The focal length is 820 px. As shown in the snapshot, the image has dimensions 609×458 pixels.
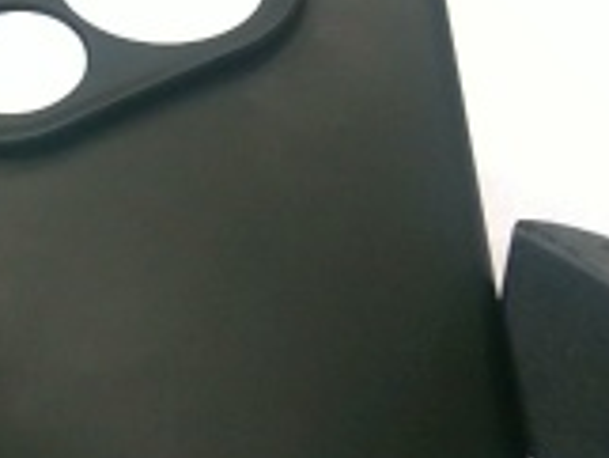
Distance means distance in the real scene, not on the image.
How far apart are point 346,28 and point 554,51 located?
144mm

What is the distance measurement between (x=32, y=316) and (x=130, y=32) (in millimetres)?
37

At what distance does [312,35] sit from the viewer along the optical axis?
0.10 m

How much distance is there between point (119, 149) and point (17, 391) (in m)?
0.03

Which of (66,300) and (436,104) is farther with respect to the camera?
(436,104)

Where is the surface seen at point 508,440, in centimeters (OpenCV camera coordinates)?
(1.9, 2.0, 8.3)

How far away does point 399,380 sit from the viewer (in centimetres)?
8.2

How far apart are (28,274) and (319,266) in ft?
0.10

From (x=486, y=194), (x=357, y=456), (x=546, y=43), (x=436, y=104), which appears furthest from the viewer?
(x=546, y=43)

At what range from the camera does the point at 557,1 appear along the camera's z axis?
242 mm

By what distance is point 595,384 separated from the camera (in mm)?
80

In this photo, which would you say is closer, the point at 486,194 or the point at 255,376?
the point at 255,376

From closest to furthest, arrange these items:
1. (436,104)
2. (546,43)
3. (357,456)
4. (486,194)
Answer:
(357,456) < (436,104) < (486,194) < (546,43)

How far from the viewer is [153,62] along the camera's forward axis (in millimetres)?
91

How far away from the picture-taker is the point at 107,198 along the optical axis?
84 mm

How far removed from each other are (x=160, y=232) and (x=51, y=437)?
0.02 metres

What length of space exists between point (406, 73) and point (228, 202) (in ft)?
0.09

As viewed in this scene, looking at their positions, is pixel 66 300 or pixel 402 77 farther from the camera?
pixel 402 77

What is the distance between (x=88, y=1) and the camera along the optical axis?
0.10 metres

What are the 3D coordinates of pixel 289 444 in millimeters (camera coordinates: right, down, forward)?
(-1, 20, 77)

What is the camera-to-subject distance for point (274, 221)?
87 millimetres

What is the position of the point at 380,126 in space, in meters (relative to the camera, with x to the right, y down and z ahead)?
(0.008, -0.011, 0.095)

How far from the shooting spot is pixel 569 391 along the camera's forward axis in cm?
8.3
